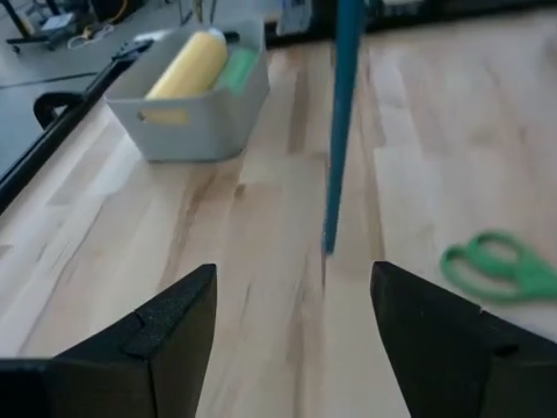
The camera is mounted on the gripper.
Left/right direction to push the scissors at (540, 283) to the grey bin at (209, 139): left.
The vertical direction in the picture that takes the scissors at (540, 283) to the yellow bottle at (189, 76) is up.
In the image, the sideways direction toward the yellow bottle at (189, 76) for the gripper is left.
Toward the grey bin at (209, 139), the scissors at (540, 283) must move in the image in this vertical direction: up.
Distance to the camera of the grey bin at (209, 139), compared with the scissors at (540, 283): farther.
